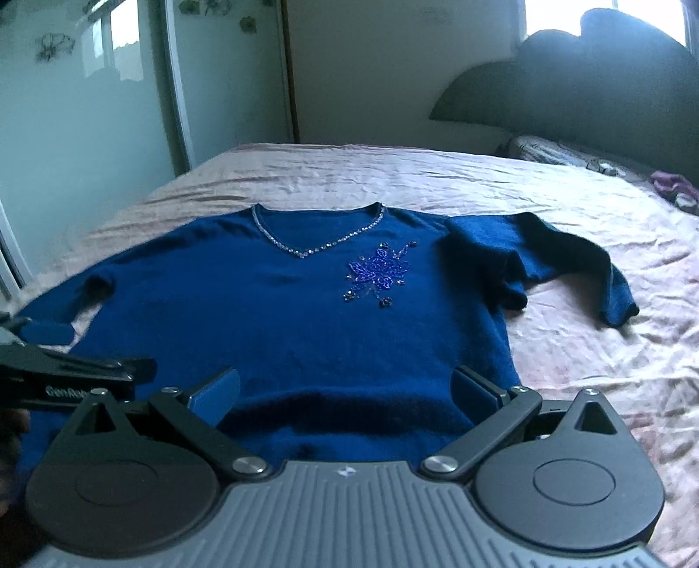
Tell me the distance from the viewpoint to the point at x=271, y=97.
About 138.4 centimetres from the camera.
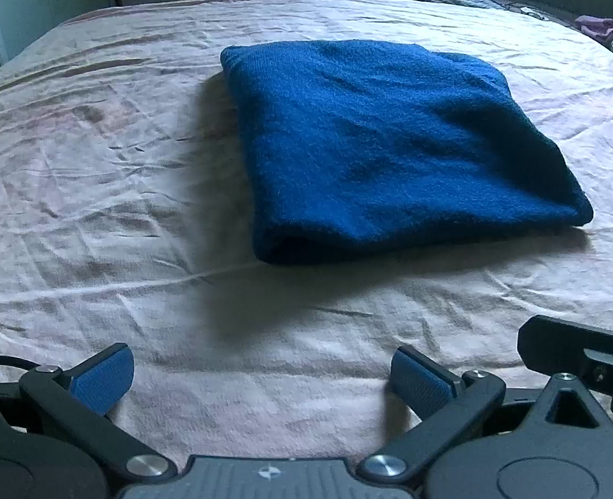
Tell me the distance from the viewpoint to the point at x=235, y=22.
About 51.1 centimetres from the camera.
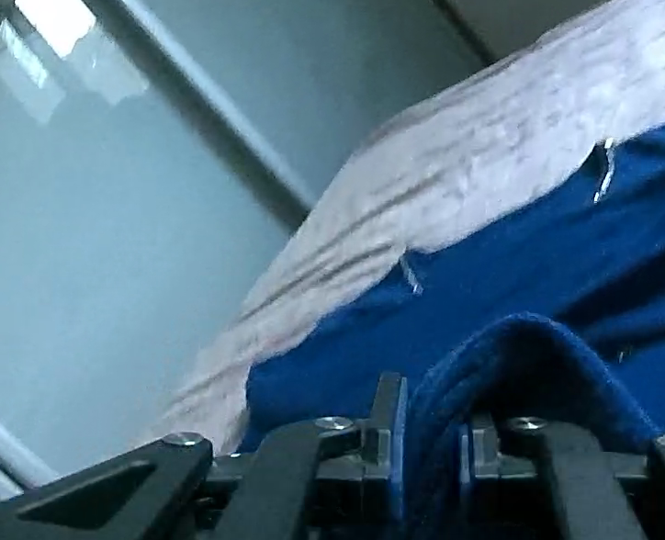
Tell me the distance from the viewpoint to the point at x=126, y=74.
About 121.2 centimetres from the camera.
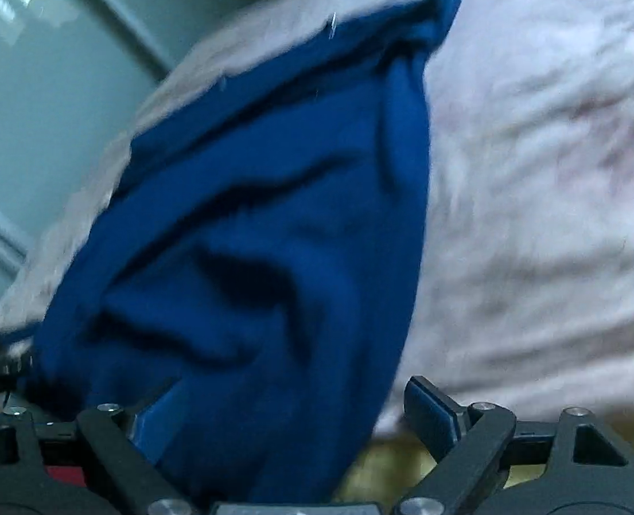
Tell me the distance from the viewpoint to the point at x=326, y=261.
About 22.5 centimetres from the camera.
